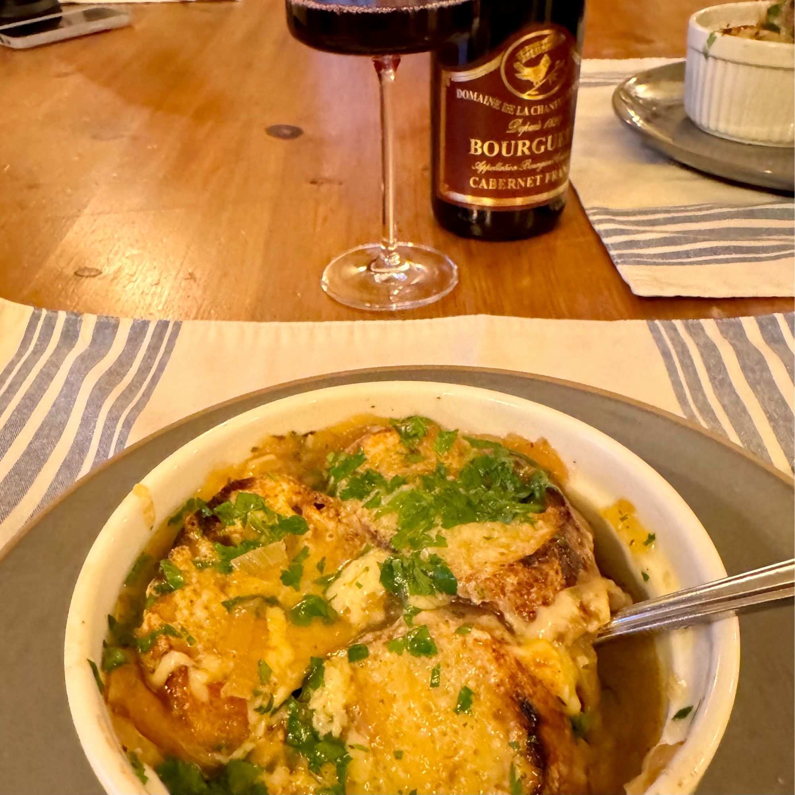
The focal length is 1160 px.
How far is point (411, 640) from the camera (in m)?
0.41
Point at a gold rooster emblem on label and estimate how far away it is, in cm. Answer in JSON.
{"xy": [534, 65], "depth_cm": 58.0}
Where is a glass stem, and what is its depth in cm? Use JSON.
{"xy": [386, 163], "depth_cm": 62.1}
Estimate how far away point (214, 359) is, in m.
0.57
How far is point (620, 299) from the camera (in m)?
0.61
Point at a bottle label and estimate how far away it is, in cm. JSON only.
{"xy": [510, 123], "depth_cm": 59.3}
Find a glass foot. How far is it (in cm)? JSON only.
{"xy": [389, 280], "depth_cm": 62.7}
